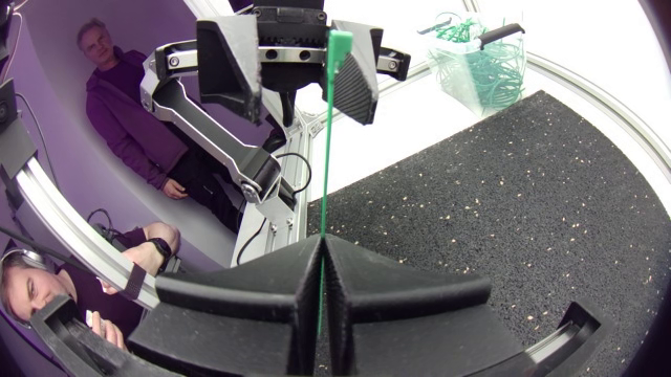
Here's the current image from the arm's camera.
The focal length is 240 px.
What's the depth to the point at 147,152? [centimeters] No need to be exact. 96 centimeters
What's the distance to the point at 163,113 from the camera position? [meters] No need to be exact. 0.34 meters
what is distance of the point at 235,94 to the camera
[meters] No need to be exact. 0.12 meters
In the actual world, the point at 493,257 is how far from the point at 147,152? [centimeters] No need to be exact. 135 centimeters
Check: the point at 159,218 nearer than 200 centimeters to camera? yes
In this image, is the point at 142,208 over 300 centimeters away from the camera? no
